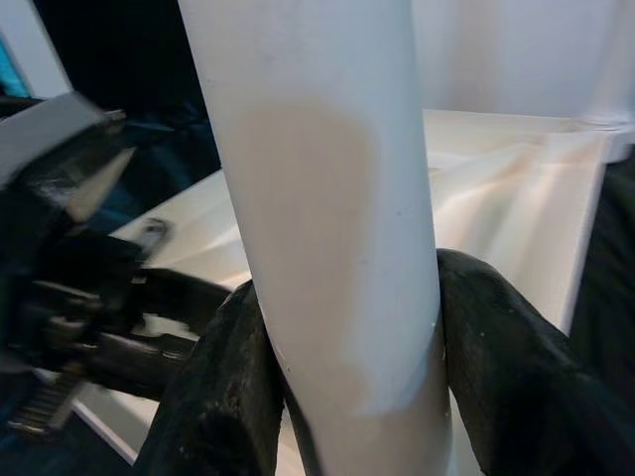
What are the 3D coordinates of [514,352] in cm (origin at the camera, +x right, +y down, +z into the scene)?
(2.9, 1.8, 5.9)

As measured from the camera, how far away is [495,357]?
0.061m

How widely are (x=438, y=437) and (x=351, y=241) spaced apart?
0.154 ft

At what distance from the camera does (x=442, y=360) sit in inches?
2.94

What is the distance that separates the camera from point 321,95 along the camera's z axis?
0.186 ft

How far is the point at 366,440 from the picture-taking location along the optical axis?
0.073 m

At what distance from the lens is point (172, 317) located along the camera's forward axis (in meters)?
0.158

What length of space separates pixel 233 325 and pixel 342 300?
21 mm

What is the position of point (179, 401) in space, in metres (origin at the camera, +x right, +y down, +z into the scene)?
(-0.021, 0.025, 0.061)

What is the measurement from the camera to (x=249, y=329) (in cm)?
6.9

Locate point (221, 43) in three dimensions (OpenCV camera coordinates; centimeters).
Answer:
(-1.4, -2.8, 5.8)

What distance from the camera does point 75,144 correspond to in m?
0.107

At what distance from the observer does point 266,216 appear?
63 millimetres

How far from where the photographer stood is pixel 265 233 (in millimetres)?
64

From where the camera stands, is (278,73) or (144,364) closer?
(278,73)

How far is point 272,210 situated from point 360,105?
20 millimetres

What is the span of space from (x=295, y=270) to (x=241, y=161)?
0.019m

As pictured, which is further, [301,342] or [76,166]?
[76,166]

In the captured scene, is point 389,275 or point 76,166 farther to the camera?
point 76,166
